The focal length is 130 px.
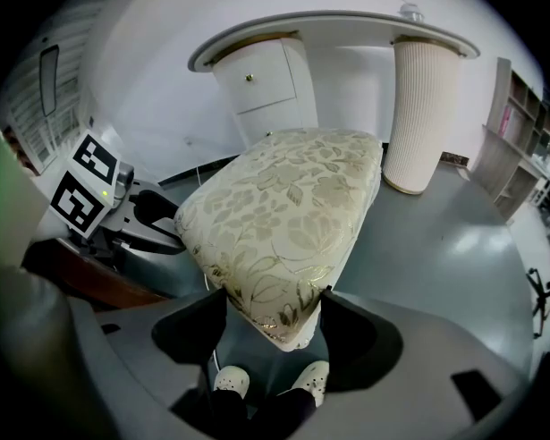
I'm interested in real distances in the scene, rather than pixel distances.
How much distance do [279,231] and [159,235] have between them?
15.6 centimetres

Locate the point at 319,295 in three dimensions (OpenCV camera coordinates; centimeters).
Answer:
(2.7, 4.6, 7.3)

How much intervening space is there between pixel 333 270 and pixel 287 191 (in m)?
0.07

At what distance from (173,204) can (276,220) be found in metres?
0.20

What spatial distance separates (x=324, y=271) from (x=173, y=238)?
0.19 meters

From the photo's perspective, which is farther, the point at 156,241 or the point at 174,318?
the point at 156,241

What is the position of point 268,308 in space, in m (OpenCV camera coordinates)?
(-0.004, 0.056, 0.076)

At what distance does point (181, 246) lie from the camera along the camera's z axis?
6.52 inches

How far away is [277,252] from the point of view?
0.09m

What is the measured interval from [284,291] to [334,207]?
0.07 m

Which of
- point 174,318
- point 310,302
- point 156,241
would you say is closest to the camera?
point 174,318

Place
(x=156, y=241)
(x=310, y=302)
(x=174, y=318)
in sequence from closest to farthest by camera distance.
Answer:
1. (x=174, y=318)
2. (x=310, y=302)
3. (x=156, y=241)

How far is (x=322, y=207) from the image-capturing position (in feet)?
0.33

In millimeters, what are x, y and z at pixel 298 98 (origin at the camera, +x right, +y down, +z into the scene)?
(84, -437, 388)

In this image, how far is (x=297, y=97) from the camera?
38.6 centimetres

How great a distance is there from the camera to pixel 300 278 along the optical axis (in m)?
0.08

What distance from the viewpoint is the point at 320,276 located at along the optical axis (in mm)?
77

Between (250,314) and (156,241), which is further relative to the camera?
(156,241)

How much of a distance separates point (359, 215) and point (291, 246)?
2.40 inches

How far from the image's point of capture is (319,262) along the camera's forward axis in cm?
8.2

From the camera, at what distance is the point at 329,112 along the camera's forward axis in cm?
50.7

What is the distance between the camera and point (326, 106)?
487mm

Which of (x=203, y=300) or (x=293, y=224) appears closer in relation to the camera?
(x=203, y=300)
